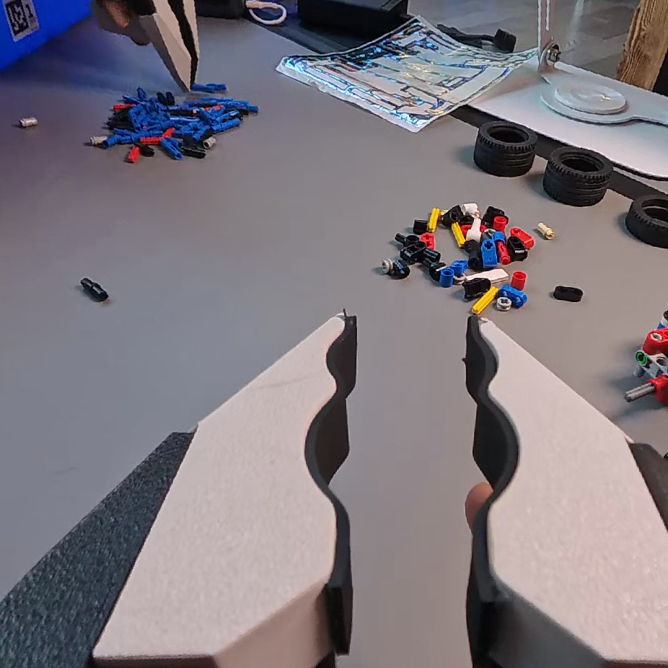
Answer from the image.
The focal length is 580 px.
[request] Hey, which is nearer the camera, the point at x=383, y=358 or the point at x=425, y=7?
[reply] the point at x=383, y=358
[request] Hey, which is nearer the camera, the point at x=155, y=383 or the point at x=68, y=166?
[reply] the point at x=155, y=383
[request] Hey, which is nearer the camera, the point at x=42, y=591 or the point at x=410, y=174?
[reply] the point at x=42, y=591
[request] distance camera the point at x=339, y=203
[reply] about 37.8 cm
[request] Please determine how far apart the point at x=68, y=166 and the point at x=339, y=203 are.
[reply] about 17.4 cm
